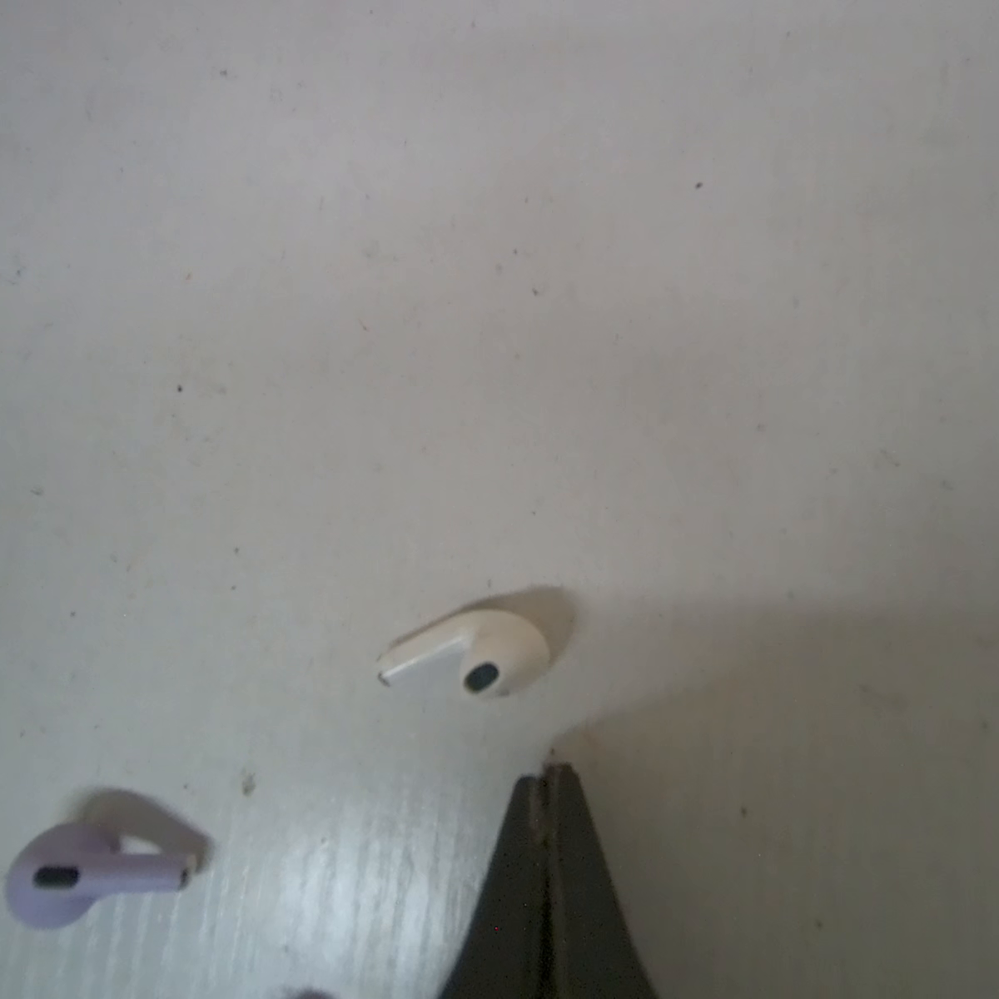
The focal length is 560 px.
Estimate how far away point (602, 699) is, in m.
0.101
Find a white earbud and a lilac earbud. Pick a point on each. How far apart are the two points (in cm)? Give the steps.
White earbud: at (484, 647), depth ~ 10.1 cm
Lilac earbud: at (73, 865), depth ~ 10.1 cm
Difference in the image plane ~ 8.3 cm
Depth difference = 10.1 - 10.1 = 0.0 cm
Distance = sqrt(difference in the image plane**2 + depth difference**2) = sqrt(8.3**2 + 0.0**2) = 8.3 cm
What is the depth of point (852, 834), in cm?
9.1
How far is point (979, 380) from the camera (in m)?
0.101
